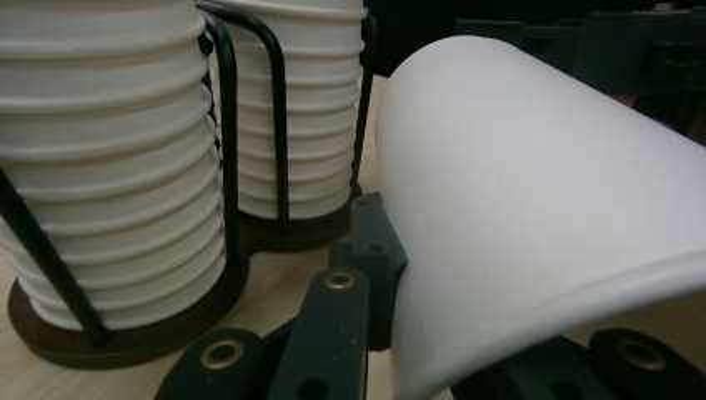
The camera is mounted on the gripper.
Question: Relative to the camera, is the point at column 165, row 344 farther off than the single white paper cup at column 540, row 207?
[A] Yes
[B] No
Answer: [A]

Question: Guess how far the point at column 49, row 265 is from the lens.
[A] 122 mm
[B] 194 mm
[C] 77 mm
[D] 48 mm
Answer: [A]

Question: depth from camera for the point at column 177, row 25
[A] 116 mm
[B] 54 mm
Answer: [A]

